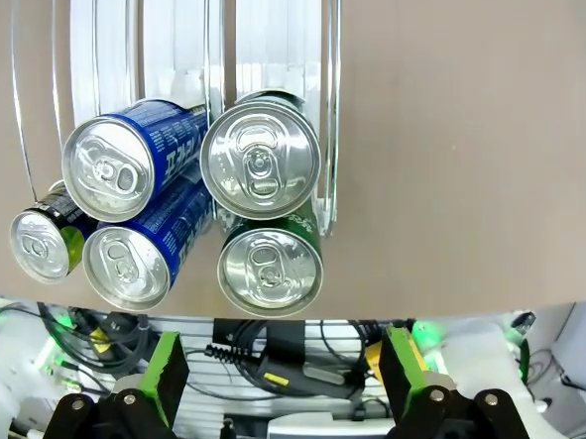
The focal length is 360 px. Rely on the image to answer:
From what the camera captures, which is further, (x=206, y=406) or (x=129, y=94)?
(x=206, y=406)

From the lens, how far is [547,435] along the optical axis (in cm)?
31.5

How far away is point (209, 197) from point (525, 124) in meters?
0.280

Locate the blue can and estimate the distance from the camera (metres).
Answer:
[123, 171], 0.150 metres

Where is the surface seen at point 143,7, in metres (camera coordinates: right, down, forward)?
(-0.118, -0.169, 0.235)

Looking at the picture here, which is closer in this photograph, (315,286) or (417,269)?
(315,286)

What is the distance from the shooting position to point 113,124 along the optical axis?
14.5 centimetres

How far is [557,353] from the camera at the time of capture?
151.4 cm

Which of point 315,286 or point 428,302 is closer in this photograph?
point 315,286

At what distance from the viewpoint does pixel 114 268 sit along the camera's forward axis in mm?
170

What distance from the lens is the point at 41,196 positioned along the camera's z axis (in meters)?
0.307

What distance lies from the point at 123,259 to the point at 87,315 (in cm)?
48.0

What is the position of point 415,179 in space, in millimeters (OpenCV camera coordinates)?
(106, -34, 298)

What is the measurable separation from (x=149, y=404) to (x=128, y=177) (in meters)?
0.101

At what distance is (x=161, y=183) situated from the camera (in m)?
0.164

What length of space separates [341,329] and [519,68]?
44.0 centimetres

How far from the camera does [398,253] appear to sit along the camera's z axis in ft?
1.070

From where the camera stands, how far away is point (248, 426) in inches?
25.27
